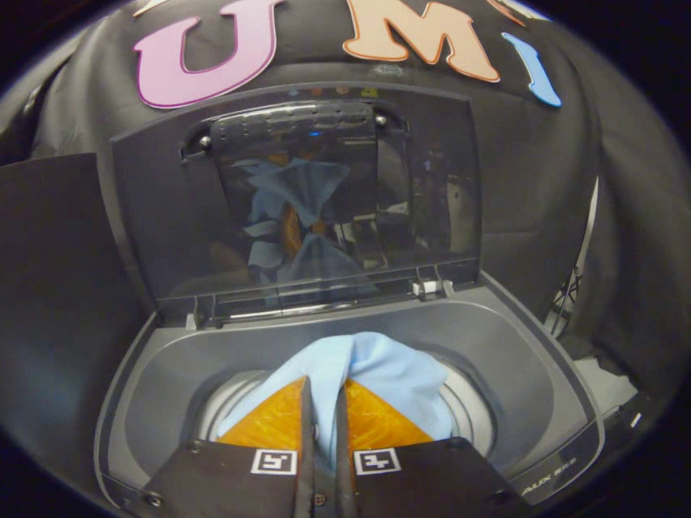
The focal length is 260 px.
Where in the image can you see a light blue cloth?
(372, 369)

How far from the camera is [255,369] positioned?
9.84 inches

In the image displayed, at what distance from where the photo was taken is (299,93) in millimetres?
174

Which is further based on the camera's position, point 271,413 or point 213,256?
point 213,256

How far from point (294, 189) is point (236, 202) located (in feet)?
0.167

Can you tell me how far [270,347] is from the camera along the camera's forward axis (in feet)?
0.807

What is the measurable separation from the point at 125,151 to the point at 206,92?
8.79 inches

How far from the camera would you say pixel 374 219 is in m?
0.236

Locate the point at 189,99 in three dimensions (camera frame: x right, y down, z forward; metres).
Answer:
(-0.239, -0.299, 0.286)

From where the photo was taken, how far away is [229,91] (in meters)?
0.295

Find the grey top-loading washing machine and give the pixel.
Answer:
[171, 385]

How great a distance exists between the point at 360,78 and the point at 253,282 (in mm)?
374

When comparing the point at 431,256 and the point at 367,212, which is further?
the point at 431,256

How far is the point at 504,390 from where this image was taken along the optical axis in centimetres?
17.5

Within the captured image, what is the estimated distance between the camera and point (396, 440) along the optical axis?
0.070 m

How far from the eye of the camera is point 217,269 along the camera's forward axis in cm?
23.2

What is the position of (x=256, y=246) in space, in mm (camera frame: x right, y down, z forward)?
(-81, -14, 230)

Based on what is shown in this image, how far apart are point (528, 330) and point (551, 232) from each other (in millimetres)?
492

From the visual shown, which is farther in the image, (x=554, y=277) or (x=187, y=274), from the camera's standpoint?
(x=554, y=277)
